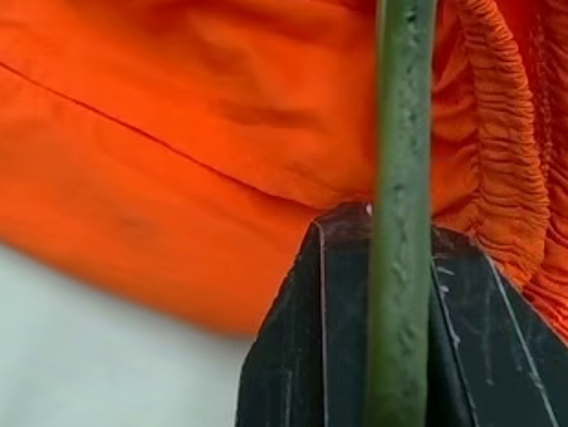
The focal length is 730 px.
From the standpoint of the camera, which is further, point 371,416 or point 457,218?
point 457,218

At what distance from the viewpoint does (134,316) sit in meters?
0.198

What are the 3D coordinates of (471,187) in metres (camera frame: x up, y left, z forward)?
(0.004, -0.027, 0.103)

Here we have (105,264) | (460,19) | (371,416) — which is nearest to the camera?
(371,416)

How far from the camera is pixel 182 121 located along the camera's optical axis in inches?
6.51

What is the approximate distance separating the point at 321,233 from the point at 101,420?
0.455ft

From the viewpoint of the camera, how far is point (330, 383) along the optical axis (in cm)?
6.1

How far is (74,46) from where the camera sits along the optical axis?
0.176 m

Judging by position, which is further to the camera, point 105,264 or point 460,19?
point 105,264

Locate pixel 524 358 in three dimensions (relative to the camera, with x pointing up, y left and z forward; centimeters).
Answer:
(-1.3, -2.1, 6.3)

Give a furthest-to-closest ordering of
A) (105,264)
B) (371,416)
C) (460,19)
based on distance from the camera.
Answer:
(105,264)
(460,19)
(371,416)

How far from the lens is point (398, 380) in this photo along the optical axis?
2.39 inches

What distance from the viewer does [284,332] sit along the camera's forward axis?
0.069 meters

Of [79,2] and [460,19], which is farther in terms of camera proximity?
[79,2]

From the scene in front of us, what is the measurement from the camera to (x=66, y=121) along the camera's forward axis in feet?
0.560

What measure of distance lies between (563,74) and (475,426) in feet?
0.199

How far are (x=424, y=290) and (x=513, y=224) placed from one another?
43 mm

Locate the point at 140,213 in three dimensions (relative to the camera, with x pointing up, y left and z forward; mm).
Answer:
(0, 32, 165)

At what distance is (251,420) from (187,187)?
10.4cm

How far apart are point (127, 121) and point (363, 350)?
0.118 metres

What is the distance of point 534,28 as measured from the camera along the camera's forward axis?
9.9 cm

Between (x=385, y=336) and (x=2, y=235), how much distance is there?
0.453ft

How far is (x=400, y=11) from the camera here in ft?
0.203
